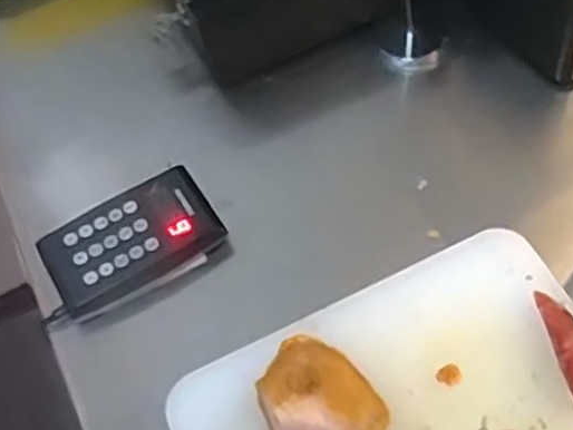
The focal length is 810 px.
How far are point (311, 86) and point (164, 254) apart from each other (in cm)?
21.9

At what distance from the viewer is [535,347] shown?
0.530m

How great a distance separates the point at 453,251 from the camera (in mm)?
575

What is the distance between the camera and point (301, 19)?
27.67 inches

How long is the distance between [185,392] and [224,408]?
0.096ft

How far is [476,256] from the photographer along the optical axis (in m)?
0.570

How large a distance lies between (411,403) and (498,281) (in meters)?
0.106

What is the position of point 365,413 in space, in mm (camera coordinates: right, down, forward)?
(47, 119, 493)

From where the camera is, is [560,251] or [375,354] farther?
[560,251]

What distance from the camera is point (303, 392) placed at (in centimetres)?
51.5

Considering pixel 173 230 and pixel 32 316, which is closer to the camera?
pixel 173 230

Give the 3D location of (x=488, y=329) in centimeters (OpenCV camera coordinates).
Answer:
(13.5, 7.6, 53.9)

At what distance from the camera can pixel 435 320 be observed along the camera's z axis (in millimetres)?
548

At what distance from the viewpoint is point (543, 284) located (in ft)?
1.814

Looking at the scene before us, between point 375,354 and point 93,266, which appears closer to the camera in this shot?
point 375,354

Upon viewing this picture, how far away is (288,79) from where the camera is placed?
72.6cm

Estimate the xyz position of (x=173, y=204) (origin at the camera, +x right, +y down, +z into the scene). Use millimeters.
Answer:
(-87, -8, 628)

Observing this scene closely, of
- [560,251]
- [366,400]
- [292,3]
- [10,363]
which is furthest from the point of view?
[10,363]

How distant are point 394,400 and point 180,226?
0.208 m

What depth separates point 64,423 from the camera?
1.454 m

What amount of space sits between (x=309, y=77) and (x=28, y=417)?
99.1 centimetres

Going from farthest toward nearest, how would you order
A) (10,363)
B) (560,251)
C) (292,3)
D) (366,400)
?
(10,363)
(292,3)
(560,251)
(366,400)

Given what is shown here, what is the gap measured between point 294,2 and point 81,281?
0.961 feet
